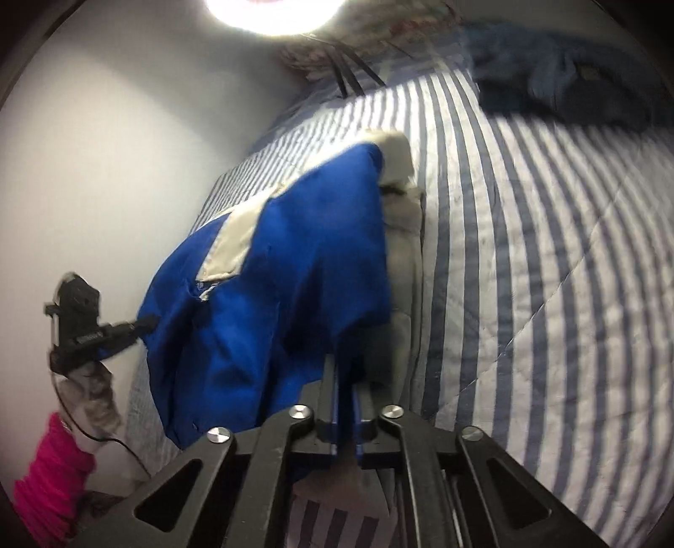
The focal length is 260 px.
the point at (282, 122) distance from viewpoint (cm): 66.4
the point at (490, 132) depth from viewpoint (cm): 20.5
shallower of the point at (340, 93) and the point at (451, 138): point at (451, 138)
